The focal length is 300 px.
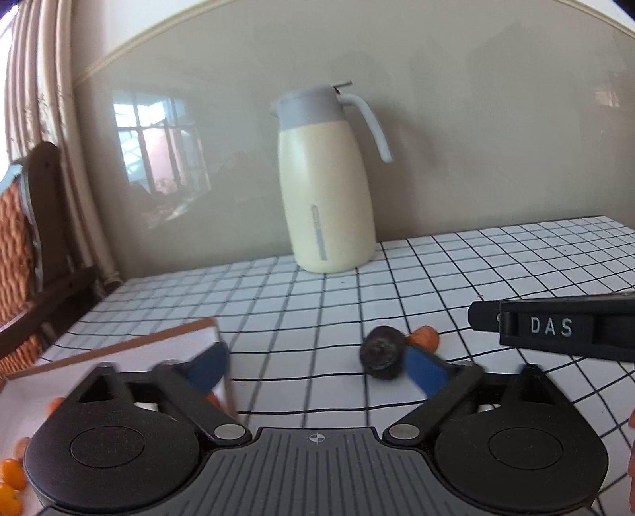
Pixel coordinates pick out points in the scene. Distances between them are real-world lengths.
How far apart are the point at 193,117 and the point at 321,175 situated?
0.324 metres

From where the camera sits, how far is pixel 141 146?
1.750ft

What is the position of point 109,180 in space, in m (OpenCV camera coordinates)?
(-0.493, -0.193, 0.563)

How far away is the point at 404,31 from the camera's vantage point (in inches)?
16.40

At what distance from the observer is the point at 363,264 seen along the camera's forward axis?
0.449m

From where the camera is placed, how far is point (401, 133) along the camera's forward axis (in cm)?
48.8

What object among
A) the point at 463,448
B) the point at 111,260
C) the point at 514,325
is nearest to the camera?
the point at 463,448

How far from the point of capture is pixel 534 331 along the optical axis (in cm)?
9.2

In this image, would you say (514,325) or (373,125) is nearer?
(514,325)

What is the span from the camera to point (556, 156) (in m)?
0.454

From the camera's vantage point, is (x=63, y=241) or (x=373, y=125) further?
(x=63, y=241)

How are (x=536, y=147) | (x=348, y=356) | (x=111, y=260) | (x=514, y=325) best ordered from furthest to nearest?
1. (x=111, y=260)
2. (x=536, y=147)
3. (x=348, y=356)
4. (x=514, y=325)

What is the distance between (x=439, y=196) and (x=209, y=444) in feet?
1.811

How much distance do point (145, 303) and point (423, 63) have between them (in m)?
0.661

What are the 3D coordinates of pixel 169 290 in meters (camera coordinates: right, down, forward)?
(-0.272, 0.056, 0.497)

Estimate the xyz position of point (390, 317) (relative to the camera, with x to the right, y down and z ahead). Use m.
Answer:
(0.079, 0.064, 0.308)

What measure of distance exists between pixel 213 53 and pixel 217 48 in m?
0.013

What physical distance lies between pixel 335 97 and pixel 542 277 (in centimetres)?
37.2

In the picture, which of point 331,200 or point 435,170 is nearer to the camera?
point 331,200

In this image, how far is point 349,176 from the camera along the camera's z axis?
405 mm

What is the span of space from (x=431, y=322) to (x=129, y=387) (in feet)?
0.909

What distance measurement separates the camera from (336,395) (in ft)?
0.720

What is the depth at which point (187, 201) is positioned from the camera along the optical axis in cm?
56.8
